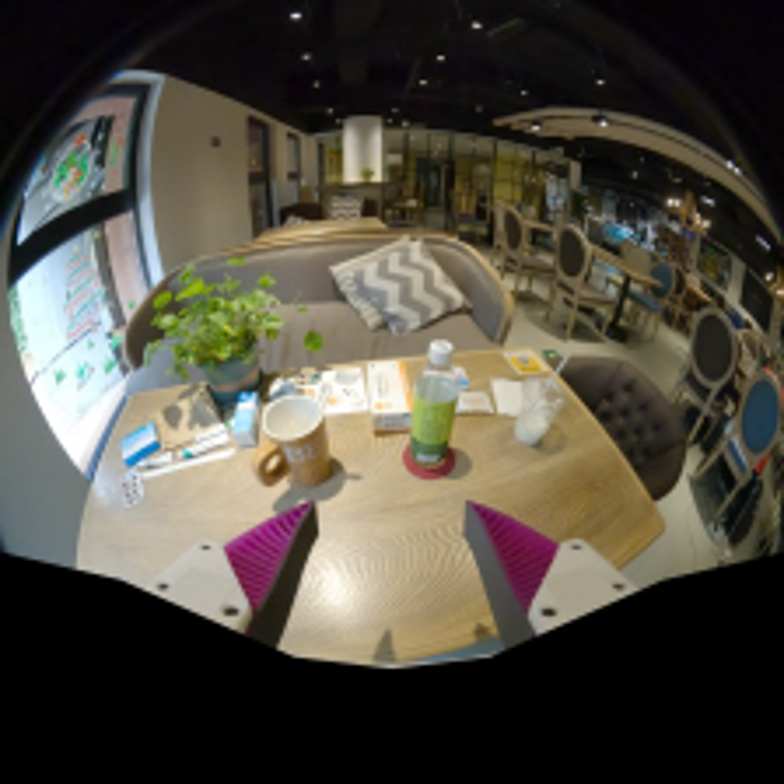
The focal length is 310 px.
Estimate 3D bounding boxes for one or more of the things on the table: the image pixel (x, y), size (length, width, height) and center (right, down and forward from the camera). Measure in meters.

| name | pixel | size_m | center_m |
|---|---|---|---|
| brown ceramic mug | [299, 435] | [0.114, 0.094, 0.126] | [-0.138, 0.093, 0.437] |

